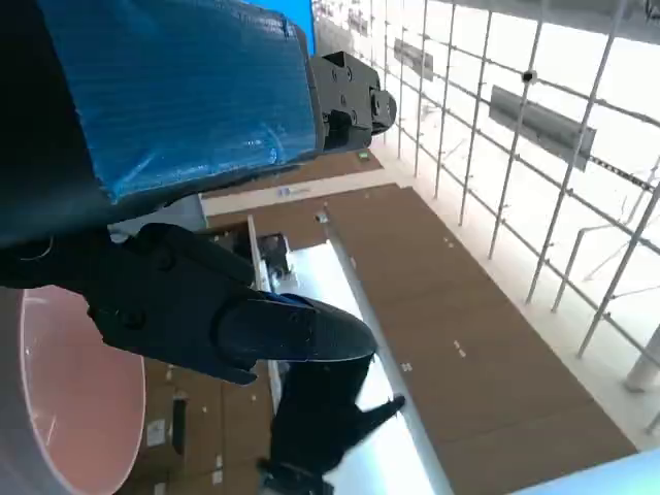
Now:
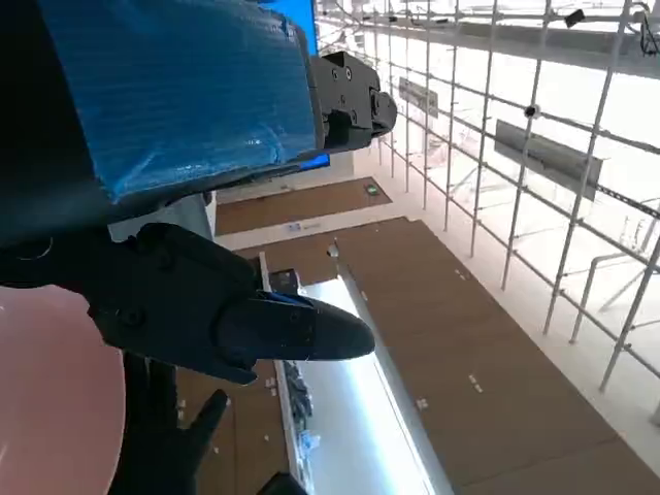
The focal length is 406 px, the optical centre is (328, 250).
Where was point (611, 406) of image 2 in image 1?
[587, 372]
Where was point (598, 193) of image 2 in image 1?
[589, 163]
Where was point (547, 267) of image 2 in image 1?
[534, 237]
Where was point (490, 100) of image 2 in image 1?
[487, 64]
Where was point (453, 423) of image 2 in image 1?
[436, 386]
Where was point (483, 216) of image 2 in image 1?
[473, 184]
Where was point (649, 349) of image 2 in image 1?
[627, 317]
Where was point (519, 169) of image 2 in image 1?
[512, 137]
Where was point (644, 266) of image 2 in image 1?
[629, 237]
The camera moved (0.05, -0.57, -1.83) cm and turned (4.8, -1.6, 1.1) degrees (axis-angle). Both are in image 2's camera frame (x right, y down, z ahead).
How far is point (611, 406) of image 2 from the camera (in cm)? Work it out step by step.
Same point in image 1: (587, 372)
Lens distortion: small
With the camera's turn undone = (587, 372) rotated by (-4.8, 1.6, -1.1) degrees = (614, 407)
Parallax in x = 614 - 611 = 3 px, too small to triangulate
Depth ~ 219.6 cm
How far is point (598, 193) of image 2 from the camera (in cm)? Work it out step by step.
Same point in image 1: (589, 163)
Lens distortion: small
With the camera's turn undone = (589, 163) rotated by (-4.8, 1.6, -1.1) degrees = (600, 192)
Parallax in x = 600 - 598 = 2 px, too small to triangulate
Depth ~ 258.3 cm
